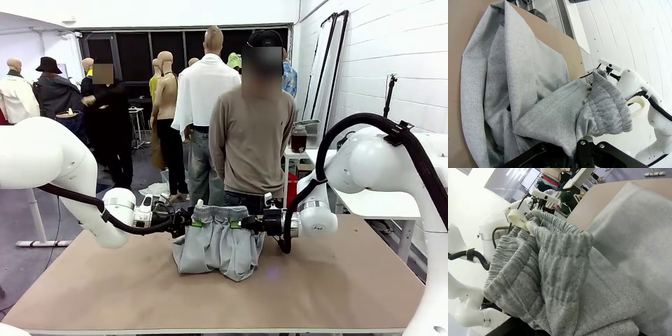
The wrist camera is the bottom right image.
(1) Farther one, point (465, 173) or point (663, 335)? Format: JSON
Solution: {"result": "point (465, 173)"}
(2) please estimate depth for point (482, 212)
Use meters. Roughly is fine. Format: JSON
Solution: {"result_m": 3.7}
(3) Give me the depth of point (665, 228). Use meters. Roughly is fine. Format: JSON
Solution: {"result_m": 0.2}
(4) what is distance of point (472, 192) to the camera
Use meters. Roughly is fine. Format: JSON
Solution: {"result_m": 3.5}
